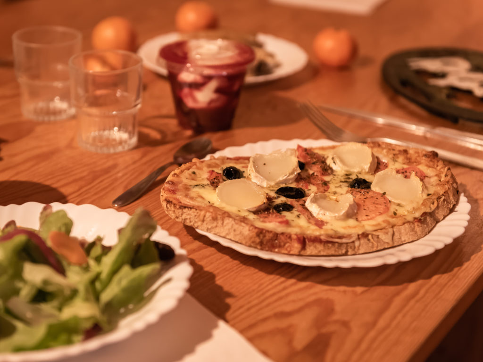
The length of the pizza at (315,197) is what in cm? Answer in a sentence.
I'd guess 23 cm.
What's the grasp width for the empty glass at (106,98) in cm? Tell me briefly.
Something like 7 cm.
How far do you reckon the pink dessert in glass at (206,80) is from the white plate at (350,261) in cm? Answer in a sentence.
That's roughly 29 cm.
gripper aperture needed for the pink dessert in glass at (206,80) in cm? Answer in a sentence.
I'd say 9 cm.
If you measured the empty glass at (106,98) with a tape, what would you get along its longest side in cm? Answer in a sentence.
It measures roughly 10 cm.
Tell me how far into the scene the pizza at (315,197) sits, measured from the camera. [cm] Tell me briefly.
66 cm, roughly.
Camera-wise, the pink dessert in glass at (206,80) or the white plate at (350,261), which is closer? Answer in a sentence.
The white plate is closer.
